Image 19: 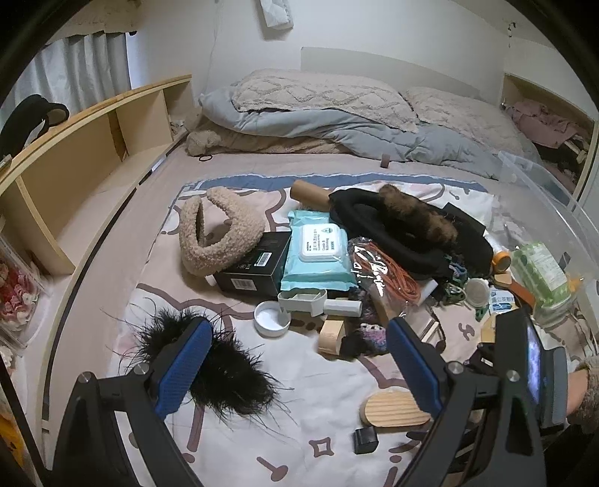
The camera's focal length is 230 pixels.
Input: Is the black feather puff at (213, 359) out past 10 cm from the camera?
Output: Yes
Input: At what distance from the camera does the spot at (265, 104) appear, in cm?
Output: It's roughly 63.9 cm from the lens.
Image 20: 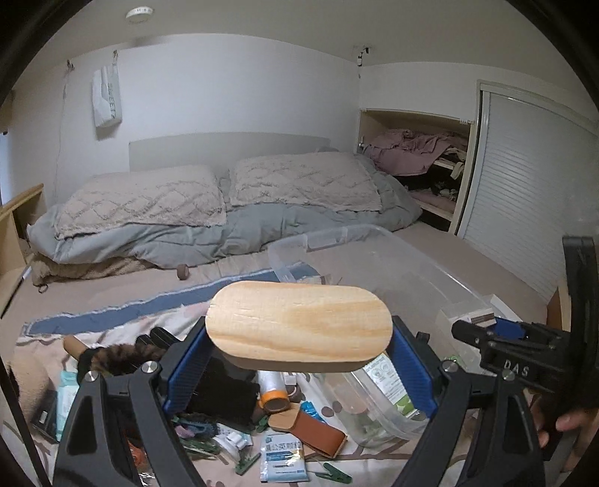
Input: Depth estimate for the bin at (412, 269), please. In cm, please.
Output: Close to 41.2 cm.
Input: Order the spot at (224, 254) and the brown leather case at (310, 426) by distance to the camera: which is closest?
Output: The nearer one is the brown leather case at (310, 426).
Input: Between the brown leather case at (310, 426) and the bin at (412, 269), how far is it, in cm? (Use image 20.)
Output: Just about 33.5 cm.
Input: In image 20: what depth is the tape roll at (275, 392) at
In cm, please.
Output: The tape roll at (275, 392) sits about 29.5 cm away.
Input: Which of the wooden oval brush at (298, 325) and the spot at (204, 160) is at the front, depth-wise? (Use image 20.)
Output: The wooden oval brush at (298, 325), I think.
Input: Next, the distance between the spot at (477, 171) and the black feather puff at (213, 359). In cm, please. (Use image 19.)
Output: Around 108.6 cm.
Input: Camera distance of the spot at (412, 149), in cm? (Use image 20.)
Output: It's roughly 110.5 cm from the lens.
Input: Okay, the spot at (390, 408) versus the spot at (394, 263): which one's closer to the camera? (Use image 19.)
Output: The spot at (390, 408) is closer.
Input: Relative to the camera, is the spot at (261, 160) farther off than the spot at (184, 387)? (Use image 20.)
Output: Yes
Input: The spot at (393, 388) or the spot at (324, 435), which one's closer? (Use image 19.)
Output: The spot at (324, 435) is closer to the camera.
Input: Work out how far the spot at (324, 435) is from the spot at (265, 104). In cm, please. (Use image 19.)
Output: It's about 84.2 cm.
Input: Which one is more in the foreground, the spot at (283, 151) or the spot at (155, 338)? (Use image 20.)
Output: The spot at (155, 338) is the nearer one.
